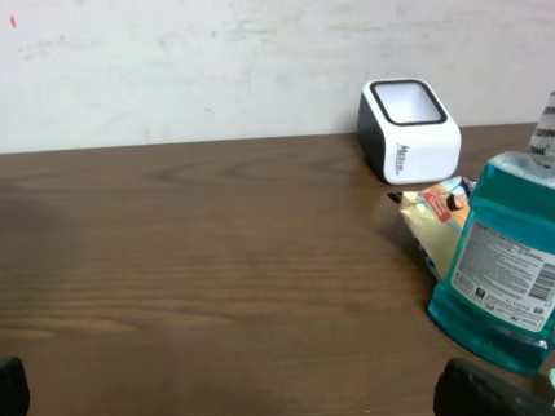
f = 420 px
**Question:** tcp to the bottle located at x=549, y=212 along the approach axis, how far
I need it in cm.
**Answer:** 13.4 cm along the approach axis.

